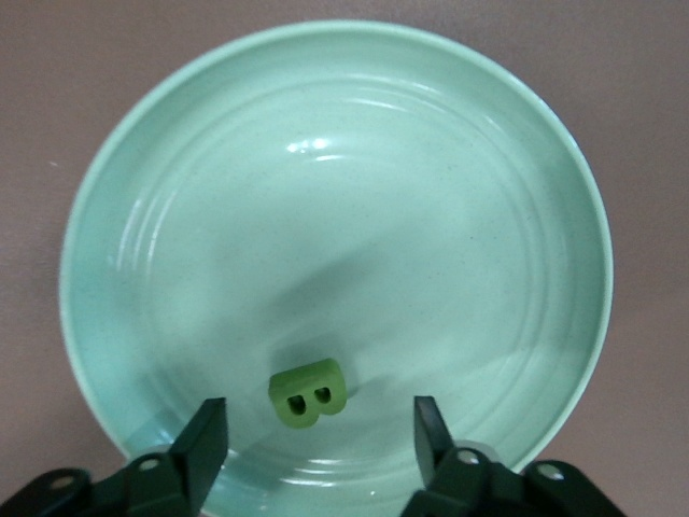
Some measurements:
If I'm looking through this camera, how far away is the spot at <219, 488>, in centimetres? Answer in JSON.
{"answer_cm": 17.1}

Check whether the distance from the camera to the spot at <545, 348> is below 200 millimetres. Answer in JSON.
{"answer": true}

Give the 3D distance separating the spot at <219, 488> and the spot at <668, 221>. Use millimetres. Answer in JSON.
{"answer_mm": 220}

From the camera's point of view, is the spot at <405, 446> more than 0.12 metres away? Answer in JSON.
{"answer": true}

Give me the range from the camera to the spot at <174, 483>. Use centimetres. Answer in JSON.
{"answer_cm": 10.1}

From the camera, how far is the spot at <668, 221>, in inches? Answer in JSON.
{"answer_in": 6.9}

